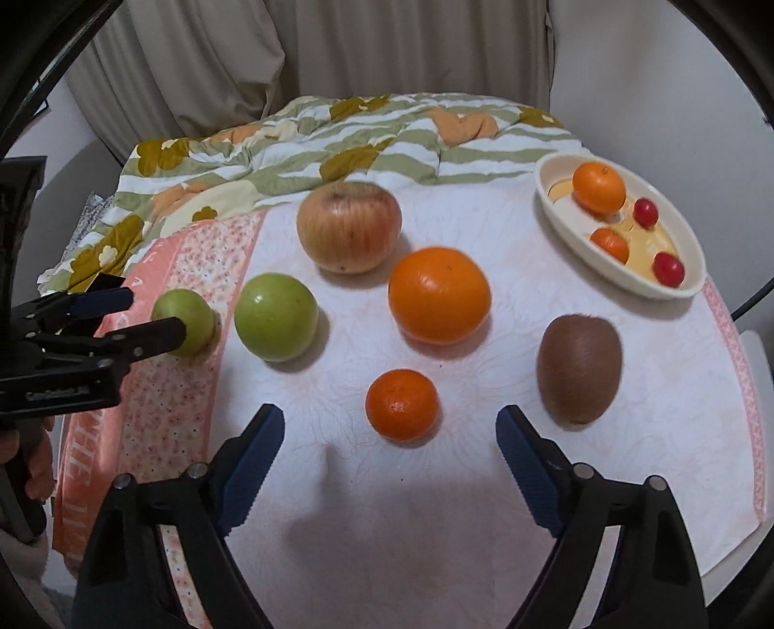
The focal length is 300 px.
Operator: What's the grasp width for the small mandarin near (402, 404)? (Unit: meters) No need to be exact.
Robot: 0.04 meters
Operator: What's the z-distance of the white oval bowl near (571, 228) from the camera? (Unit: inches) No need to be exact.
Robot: 7 inches
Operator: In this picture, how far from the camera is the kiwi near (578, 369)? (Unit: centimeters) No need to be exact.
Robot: 13 centimeters
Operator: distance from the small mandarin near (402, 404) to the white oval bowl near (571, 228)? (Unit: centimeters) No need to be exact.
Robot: 17 centimeters
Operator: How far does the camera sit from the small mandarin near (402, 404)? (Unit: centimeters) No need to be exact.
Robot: 14 centimeters
